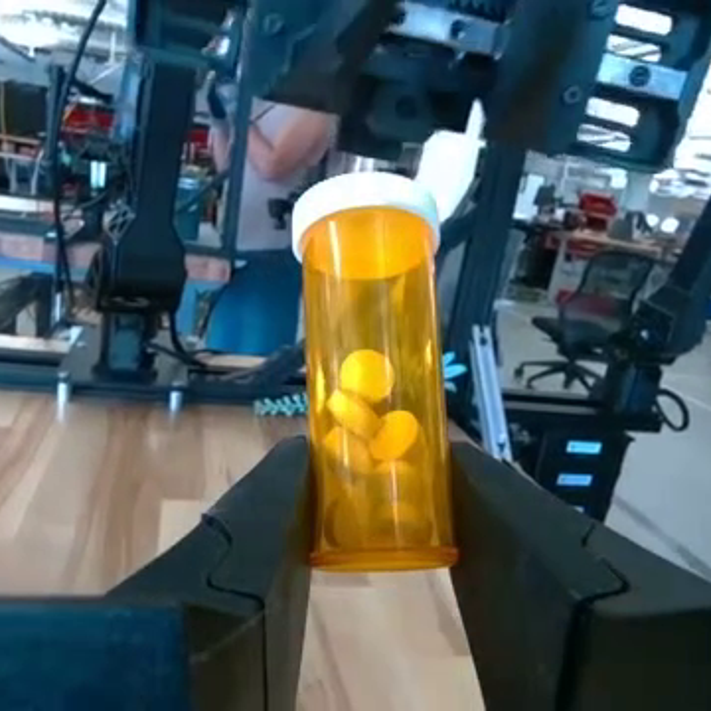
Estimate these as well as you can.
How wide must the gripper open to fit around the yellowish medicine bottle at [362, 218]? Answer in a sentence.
I'd estimate 22 mm.
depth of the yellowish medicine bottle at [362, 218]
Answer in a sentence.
I'd say 106 mm.
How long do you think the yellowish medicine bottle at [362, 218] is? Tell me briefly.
64 mm, roughly.
